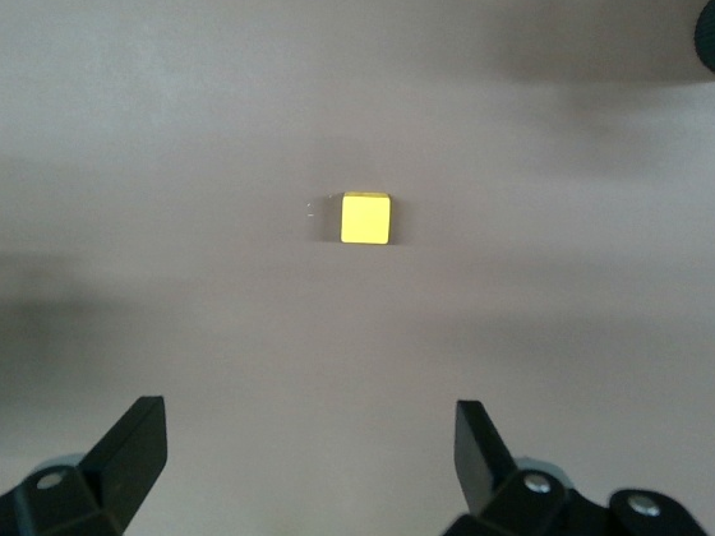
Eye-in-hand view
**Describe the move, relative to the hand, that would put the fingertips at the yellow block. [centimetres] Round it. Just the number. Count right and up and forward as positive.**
(+3, +4, +35)

